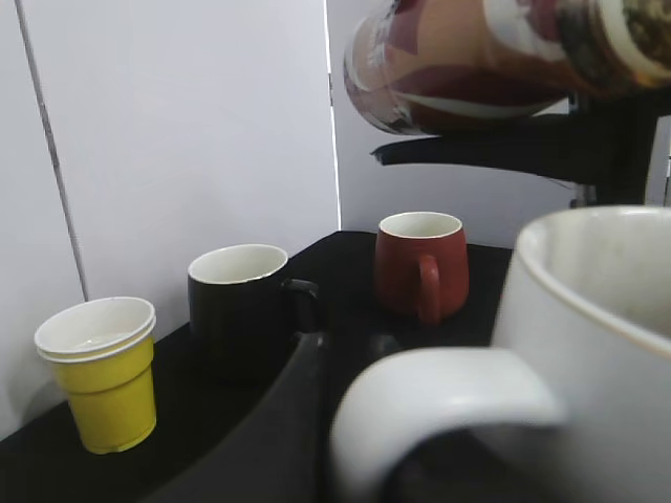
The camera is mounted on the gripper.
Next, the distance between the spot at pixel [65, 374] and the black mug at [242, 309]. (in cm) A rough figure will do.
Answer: about 13 cm
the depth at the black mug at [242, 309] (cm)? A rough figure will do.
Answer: about 40 cm
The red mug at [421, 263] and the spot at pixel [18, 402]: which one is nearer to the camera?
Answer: the spot at pixel [18, 402]
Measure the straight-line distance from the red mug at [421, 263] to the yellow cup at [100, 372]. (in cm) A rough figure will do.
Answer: about 28 cm
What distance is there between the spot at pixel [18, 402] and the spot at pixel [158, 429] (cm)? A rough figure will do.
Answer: about 10 cm
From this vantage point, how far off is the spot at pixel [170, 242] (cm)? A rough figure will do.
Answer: about 49 cm
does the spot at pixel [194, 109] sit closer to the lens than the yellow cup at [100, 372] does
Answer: no
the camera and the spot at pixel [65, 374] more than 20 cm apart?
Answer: yes
